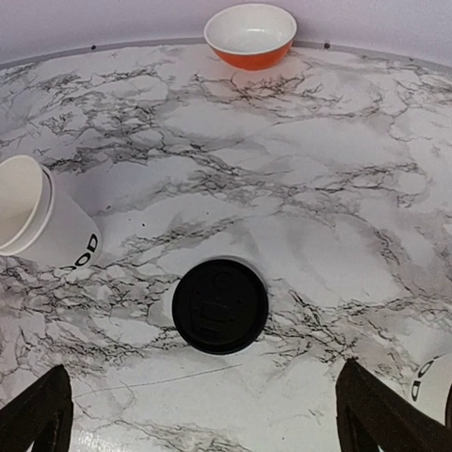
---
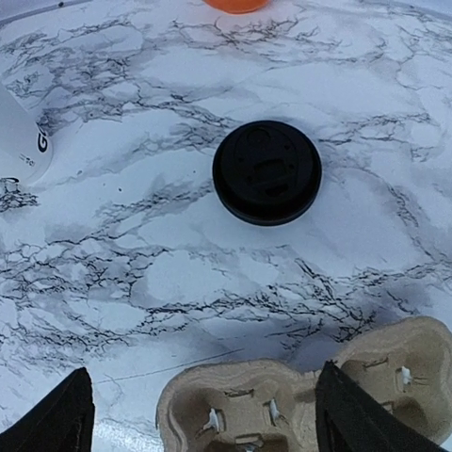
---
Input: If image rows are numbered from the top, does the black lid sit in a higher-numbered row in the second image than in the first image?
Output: no
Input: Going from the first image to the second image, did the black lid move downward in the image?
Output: no
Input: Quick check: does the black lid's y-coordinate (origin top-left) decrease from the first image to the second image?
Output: yes
